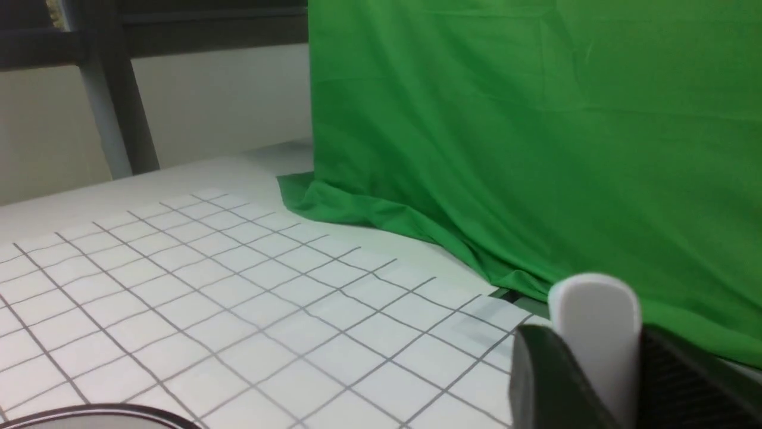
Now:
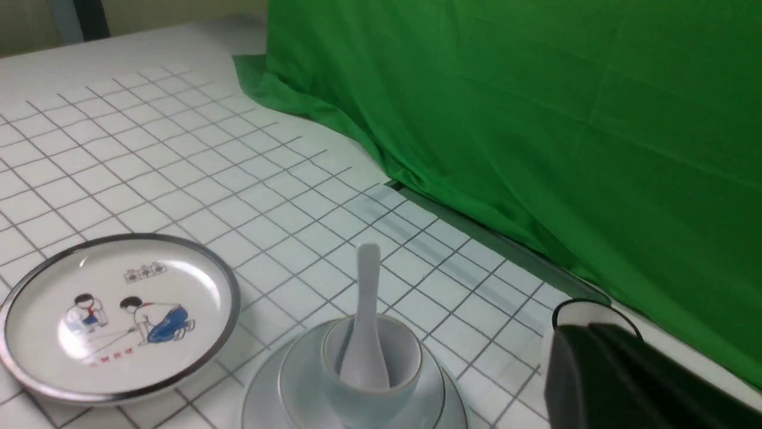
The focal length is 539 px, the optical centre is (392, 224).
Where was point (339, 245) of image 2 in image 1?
[431, 398]
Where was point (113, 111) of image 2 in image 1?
[117, 243]
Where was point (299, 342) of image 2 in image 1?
out of view
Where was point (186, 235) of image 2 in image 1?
[174, 403]
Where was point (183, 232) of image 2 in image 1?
[169, 399]
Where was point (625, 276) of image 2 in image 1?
out of view
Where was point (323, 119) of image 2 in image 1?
[388, 223]
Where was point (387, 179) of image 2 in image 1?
[491, 288]
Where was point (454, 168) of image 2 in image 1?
[598, 256]
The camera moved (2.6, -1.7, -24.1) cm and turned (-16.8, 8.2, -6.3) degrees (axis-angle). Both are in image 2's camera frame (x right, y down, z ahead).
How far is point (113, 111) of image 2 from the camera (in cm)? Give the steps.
Match in image 1: (117, 243)
Lens distortion: small
Without the rotation = (117, 243) rotated by (16.8, -8.2, 6.3) degrees = (4, 36)
Parallax in x = 4 - 113 = -109 px
Pixels from centre = 4 - 392 = -388 px
Depth = (focal length * move right - pixels from centre * move ahead) / parallax = (539 * 2.6 - (-388) * (-24.1)) / (-109) = (1401.4 - 9350.8) / (-109) = -7949.4 / (-109) = 72.9 cm
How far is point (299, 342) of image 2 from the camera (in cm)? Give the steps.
Match in image 1: out of view, so can't triangulate
Depth by eye ~ 43.3 cm
